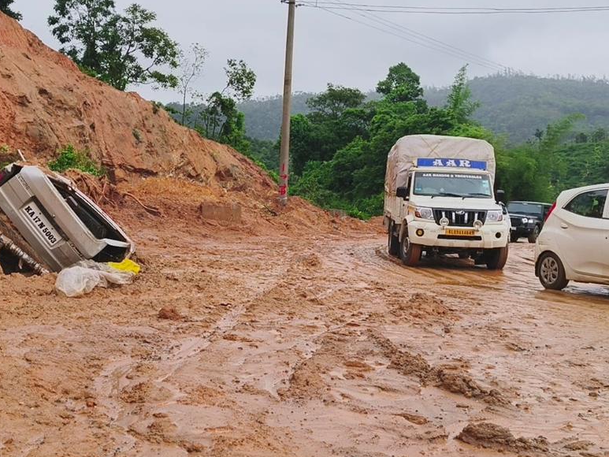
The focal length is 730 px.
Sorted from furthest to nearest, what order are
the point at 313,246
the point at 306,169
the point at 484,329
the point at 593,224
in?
1. the point at 306,169
2. the point at 313,246
3. the point at 593,224
4. the point at 484,329

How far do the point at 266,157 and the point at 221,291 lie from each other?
174 feet

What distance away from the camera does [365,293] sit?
413 inches

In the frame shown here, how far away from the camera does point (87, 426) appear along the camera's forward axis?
4329 mm

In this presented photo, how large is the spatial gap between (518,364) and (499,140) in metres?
34.6

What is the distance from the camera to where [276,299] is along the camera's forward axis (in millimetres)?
9424

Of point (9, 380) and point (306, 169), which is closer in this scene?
point (9, 380)

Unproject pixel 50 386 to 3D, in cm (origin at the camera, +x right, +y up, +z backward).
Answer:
(-180, -112, -505)

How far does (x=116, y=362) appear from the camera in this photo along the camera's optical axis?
5.93 meters

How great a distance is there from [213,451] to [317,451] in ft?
1.91

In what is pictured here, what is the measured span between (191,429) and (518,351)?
12.3 ft

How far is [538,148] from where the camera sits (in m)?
41.6

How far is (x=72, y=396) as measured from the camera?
16.1 feet

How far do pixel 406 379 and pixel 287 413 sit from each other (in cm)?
137

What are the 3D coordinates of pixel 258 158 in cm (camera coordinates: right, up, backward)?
(-330, 492, -5180)

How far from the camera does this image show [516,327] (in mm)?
8266

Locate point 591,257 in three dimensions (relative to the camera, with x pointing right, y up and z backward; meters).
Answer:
(4.03, -0.41, -10.77)

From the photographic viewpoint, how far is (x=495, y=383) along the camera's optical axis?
5764 millimetres

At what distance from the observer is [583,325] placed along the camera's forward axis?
852cm

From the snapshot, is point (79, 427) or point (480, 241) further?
point (480, 241)

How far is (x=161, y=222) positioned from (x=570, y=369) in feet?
50.0

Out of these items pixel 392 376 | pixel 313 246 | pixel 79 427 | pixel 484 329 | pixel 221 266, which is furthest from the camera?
pixel 313 246

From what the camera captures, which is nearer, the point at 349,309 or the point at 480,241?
the point at 349,309
